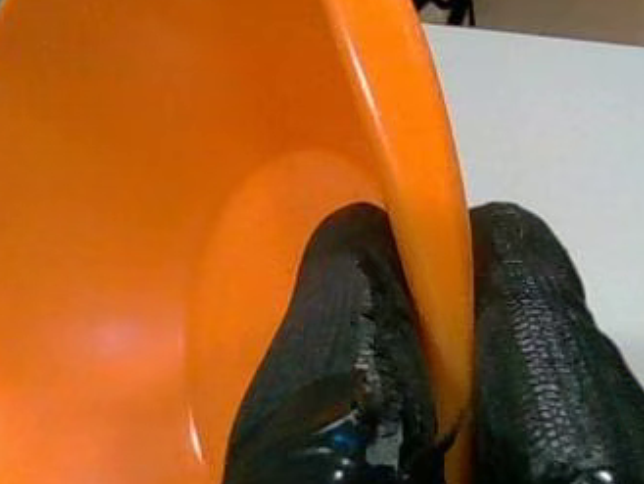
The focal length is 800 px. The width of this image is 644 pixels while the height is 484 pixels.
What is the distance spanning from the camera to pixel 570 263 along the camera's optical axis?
0.076 meters

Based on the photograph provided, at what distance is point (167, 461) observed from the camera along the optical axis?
0.647 feet

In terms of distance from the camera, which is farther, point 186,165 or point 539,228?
point 186,165

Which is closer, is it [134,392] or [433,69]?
[433,69]

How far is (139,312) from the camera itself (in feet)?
0.665

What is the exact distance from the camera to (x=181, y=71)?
0.166 m

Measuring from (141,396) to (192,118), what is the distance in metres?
0.073

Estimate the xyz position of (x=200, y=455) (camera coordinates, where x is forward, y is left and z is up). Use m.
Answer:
(0.193, 0.028, -0.050)

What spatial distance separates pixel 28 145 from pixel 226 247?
0.184ft

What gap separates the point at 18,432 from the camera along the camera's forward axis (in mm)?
211

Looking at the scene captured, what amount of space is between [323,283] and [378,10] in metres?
0.027

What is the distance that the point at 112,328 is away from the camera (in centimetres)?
20.6

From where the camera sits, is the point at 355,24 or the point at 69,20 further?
the point at 69,20

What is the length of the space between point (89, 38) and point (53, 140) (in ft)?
0.106

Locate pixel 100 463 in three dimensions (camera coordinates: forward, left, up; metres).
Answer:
(0.205, 0.054, -0.054)

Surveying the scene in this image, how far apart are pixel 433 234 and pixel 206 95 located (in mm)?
106

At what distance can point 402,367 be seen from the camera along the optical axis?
0.064 meters

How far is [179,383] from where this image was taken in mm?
199

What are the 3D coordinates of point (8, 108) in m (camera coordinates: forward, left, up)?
(0.192, 0.074, 0.032)

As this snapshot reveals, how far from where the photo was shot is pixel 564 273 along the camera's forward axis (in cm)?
7.2
